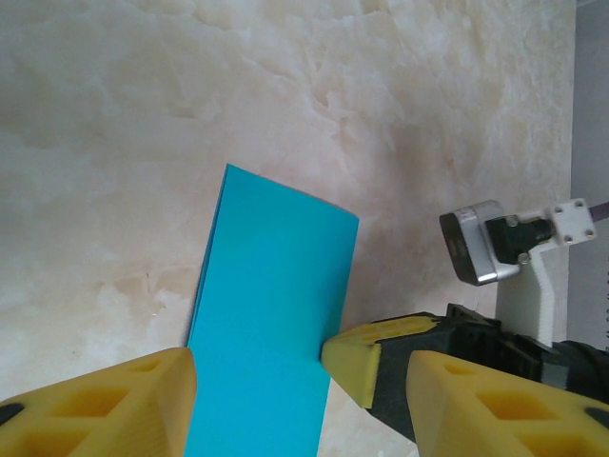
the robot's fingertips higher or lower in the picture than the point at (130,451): Higher.
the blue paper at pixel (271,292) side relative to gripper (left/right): Left.
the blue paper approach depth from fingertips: 90 mm.
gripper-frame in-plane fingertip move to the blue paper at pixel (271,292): 15 mm left, 41 mm down.
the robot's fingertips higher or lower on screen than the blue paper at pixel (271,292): Lower.
